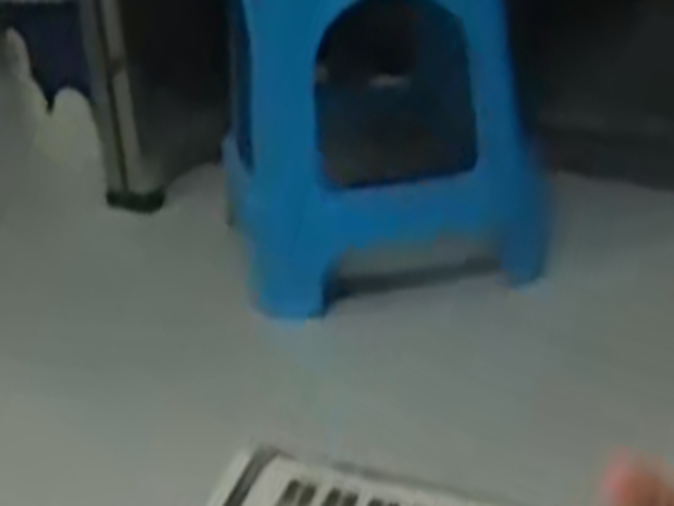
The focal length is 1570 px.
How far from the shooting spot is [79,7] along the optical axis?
2.001 metres

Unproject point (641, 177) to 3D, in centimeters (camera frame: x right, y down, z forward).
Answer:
(37.0, -9.2, 192.1)

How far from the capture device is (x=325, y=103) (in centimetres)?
210.7

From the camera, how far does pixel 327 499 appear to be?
42.1 cm

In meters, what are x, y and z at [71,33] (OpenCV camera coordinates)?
(-0.343, -0.283, 2.057)

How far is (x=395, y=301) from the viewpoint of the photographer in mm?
1839

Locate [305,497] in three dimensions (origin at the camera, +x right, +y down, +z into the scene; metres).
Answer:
(-0.009, 0.066, 0.422)

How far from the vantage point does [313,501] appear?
0.420m

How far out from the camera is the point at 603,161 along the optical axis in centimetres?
198.3

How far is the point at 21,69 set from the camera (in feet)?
7.469

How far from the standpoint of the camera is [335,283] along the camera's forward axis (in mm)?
1832

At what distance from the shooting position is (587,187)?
186.9 cm
